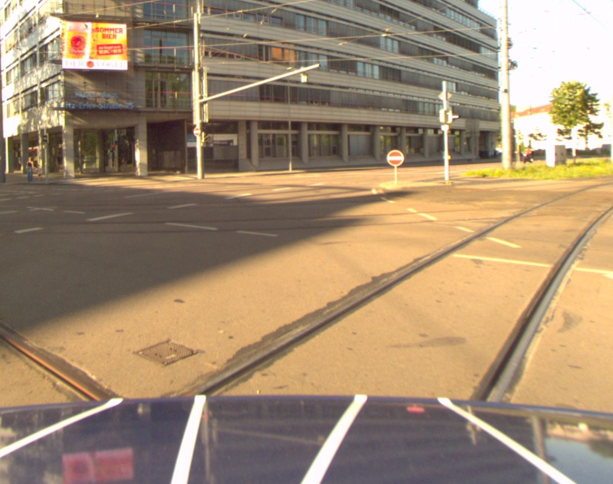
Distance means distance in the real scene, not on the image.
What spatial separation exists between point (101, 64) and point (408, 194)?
73.5ft

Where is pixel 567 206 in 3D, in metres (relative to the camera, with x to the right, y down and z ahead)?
(7.47, -1.23, 16.20)

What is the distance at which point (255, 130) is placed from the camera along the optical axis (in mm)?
38265

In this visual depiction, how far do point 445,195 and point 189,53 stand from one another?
2392cm

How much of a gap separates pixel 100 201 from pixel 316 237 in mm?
9723

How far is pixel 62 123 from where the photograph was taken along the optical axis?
30345mm

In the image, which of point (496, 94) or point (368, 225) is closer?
point (368, 225)

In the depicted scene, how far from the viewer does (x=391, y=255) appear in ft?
27.7

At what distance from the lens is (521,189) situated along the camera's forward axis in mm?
21965

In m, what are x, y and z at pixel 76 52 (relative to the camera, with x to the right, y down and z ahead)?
(-15.41, -12.56, 28.14)

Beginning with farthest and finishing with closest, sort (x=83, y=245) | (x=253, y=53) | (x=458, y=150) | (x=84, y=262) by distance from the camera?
(x=458, y=150), (x=253, y=53), (x=83, y=245), (x=84, y=262)

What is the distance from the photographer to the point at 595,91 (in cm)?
3470

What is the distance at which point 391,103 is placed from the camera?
52.3m

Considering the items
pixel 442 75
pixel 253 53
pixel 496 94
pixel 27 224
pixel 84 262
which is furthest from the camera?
pixel 496 94

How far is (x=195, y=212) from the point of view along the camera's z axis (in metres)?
13.2

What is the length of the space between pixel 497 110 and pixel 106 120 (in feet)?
218

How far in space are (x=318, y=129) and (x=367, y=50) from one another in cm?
1025

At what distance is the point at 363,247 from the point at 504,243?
2.66 metres

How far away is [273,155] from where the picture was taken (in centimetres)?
4105

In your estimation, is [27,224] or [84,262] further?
[27,224]

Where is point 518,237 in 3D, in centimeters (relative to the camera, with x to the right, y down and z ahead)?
(395, -18, 1048)

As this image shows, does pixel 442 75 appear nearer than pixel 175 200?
No

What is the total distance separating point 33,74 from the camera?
113 feet
